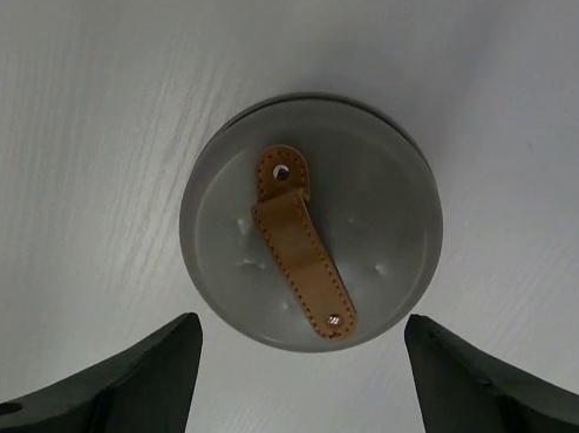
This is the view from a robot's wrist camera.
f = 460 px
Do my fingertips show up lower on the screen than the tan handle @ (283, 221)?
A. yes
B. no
A

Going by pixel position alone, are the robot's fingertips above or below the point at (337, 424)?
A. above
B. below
A

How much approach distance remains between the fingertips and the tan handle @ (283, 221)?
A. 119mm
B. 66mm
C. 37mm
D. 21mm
C

